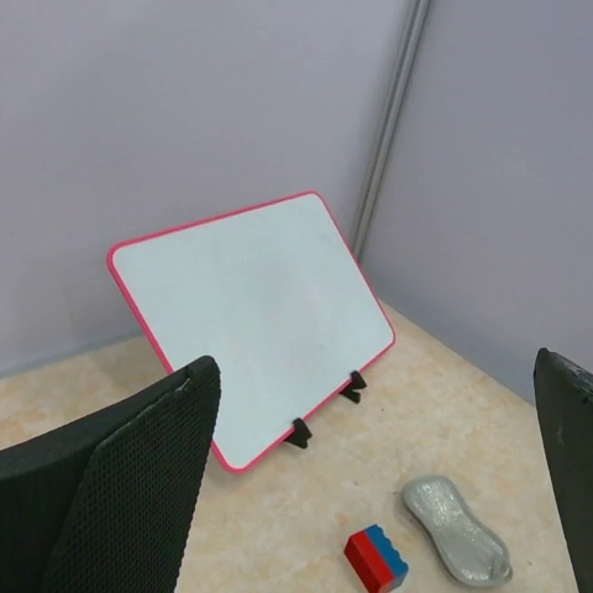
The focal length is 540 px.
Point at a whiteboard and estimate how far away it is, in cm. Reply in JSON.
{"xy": [242, 283], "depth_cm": 71.8}
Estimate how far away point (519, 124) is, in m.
0.892
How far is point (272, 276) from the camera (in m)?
0.764
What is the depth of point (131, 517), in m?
0.096
